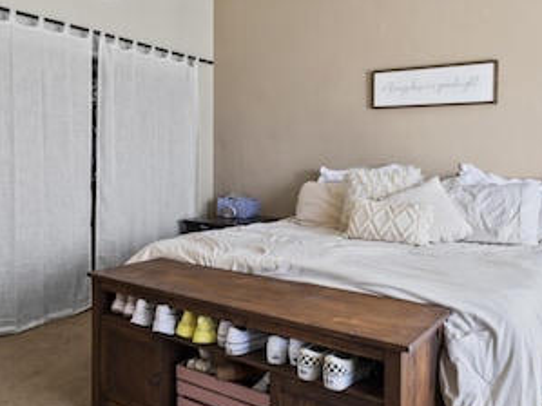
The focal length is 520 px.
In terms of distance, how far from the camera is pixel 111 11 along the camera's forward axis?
12.3 ft

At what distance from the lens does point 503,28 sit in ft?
11.6

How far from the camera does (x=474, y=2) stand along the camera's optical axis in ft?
11.9

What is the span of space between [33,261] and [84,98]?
1142mm

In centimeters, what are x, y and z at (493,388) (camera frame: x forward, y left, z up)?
(175, -70, -58)

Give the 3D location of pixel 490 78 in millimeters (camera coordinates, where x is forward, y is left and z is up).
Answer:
(3598, -1494, 861)

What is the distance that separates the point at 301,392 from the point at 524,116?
2702 mm

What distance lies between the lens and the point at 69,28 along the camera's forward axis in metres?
3.42

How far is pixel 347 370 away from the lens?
1.60 m

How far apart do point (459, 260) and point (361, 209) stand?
0.75 metres

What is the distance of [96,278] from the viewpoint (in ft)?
7.26

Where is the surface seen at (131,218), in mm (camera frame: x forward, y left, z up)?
(3996, 1084, -109)

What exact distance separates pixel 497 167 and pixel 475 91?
1.79ft

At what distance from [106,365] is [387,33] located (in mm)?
3019

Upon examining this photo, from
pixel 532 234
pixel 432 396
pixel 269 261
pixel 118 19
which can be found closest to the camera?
pixel 432 396

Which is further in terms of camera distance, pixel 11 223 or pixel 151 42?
pixel 151 42

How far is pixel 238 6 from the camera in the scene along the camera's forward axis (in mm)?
4525

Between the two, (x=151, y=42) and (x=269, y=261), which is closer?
(x=269, y=261)

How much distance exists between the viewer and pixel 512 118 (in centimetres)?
356

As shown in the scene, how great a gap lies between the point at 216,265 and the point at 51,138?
1678 mm

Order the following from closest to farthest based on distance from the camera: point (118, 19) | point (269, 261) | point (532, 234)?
1. point (269, 261)
2. point (532, 234)
3. point (118, 19)

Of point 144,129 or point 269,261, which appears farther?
point 144,129

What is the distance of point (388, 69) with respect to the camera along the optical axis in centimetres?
392
